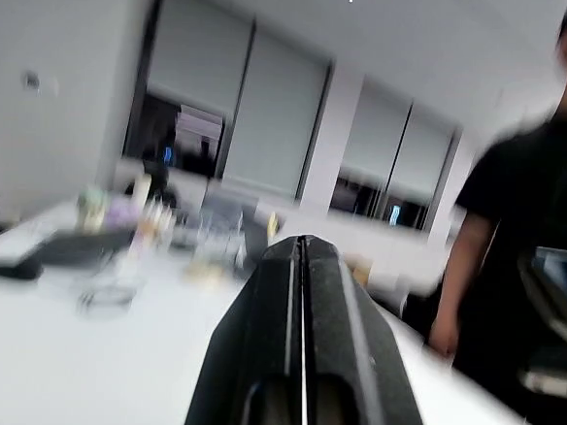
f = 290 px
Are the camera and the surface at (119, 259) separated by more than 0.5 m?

Yes

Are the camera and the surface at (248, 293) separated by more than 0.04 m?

Yes

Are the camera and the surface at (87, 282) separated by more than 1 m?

No

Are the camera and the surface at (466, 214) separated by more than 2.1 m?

No

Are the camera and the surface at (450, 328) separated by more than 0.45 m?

Yes

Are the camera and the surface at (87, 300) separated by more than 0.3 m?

Yes

